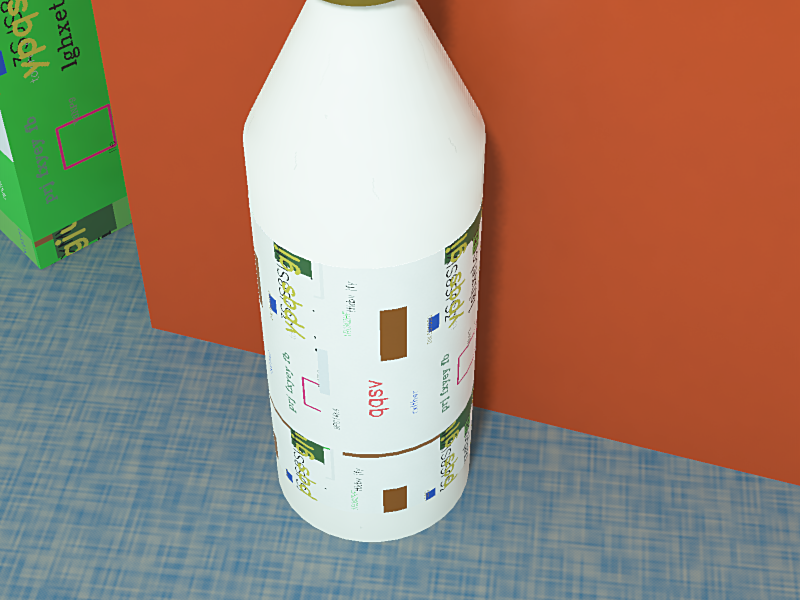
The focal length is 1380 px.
Operator: How far into the scene is the spot at pixel [239, 237], counting from the camera?
Robot: 46.0 cm
Operator: How far back from the lens is the spot at pixel [240, 281]?
Robot: 47.4 cm
Operator: I'm wondering how far the spot at pixel [529, 445] is from the spot at pixel [83, 587].
Robot: 15.3 cm
Operator: Find the depth of the spot at pixel [529, 445].
Robot: 46.7 cm
Operator: I'd like the distance from the camera to the spot at pixel [707, 576].
Robot: 42.9 cm
Operator: I want to know how far the spot at pixel [240, 281] is from the spot at pixel [95, 469].
Robot: 8.0 cm
Operator: Please tell me the depth of the spot at pixel [95, 469] as seen from the camera.
Robot: 46.0 cm
